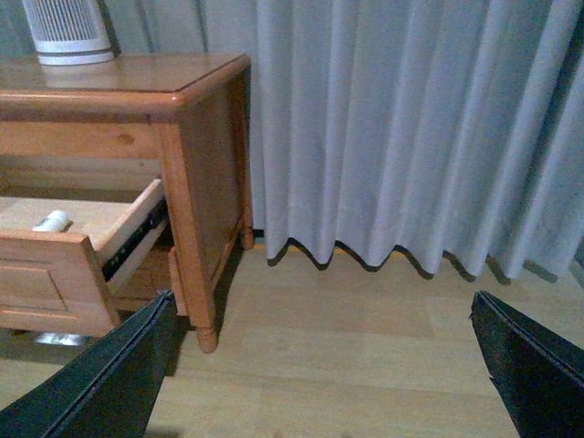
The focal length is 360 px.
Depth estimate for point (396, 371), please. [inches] 27.6 inches.
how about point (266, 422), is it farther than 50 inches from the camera No.
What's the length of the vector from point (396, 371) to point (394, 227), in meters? 0.355 meters.
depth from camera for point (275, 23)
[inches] 24.8 inches.
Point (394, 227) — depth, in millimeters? 915 millimeters.
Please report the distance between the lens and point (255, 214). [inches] 37.2 inches.
